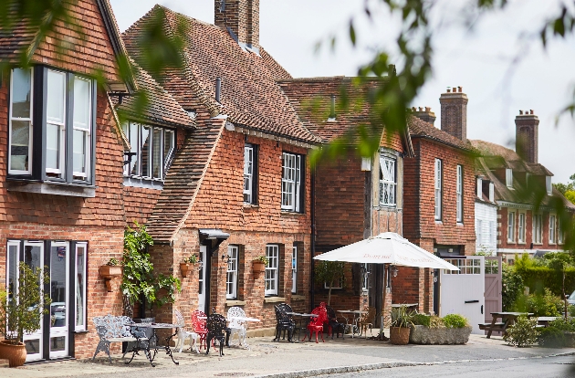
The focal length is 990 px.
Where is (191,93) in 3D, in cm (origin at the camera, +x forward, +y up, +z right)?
(2409, 231, -234)

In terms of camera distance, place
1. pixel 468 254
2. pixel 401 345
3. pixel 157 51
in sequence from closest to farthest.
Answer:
pixel 157 51
pixel 401 345
pixel 468 254

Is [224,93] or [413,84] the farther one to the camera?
[224,93]

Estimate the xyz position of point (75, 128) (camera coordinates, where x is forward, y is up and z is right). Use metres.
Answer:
(17.77, 1.09, -3.80)

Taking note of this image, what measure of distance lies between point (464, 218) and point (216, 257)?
1607 centimetres

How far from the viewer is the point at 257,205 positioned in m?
25.3

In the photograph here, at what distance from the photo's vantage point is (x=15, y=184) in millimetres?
16594

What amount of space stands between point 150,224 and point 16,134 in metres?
5.33

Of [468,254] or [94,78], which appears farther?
[468,254]

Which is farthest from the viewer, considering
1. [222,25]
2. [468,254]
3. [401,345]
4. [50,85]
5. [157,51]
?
[468,254]

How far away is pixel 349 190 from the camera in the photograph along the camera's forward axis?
2870 centimetres

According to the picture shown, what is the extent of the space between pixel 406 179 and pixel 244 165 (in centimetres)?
972

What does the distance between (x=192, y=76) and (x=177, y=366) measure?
29.6 feet

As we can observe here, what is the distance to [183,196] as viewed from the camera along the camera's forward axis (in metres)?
21.9

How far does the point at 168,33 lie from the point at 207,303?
20.4 meters

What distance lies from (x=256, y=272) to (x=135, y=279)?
493 centimetres

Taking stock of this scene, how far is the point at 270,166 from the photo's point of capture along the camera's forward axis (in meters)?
25.9

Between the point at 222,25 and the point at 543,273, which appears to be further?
the point at 543,273

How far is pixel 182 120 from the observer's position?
22672 millimetres

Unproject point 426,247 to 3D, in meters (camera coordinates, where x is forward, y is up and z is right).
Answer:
(33.25, -1.97, 4.66)

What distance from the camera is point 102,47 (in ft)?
59.7

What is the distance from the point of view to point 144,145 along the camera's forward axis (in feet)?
71.3

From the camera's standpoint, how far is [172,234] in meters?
20.9
